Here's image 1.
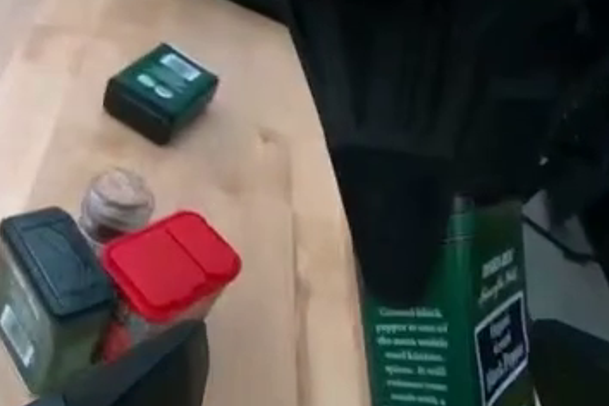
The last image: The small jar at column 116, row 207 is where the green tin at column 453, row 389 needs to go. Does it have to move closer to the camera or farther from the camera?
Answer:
Farther
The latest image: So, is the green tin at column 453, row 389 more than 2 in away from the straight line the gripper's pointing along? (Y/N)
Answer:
N
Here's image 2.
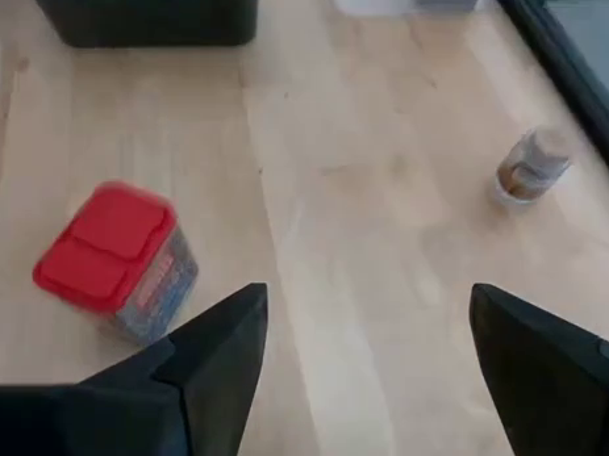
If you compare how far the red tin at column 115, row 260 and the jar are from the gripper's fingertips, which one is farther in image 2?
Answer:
The jar
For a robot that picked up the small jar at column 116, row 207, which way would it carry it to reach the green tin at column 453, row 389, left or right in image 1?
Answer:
Right
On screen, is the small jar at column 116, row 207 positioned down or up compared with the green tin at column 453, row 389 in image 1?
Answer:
Up
